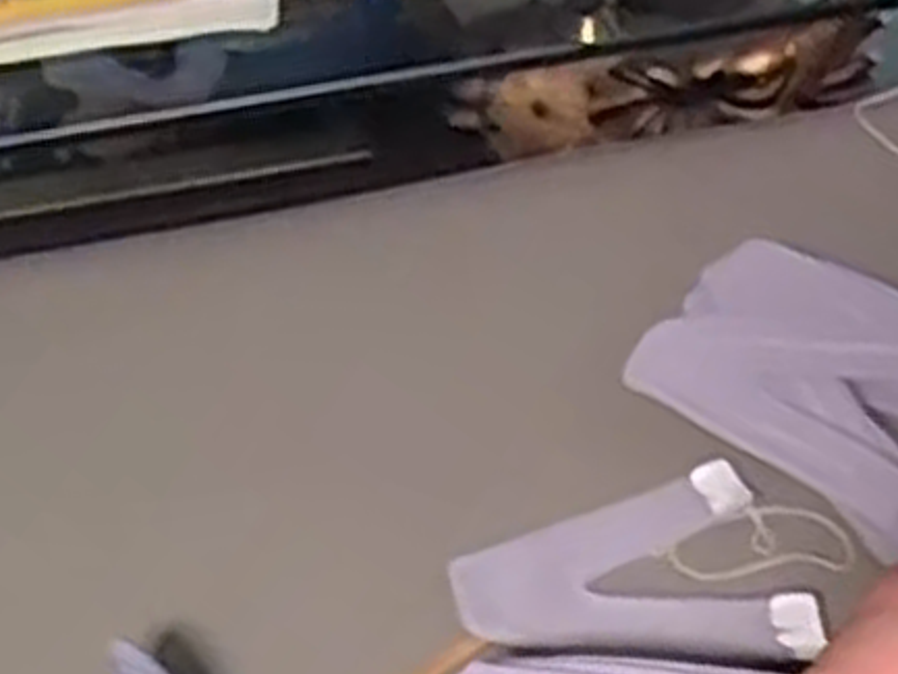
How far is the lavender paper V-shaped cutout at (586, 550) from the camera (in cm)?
56.7
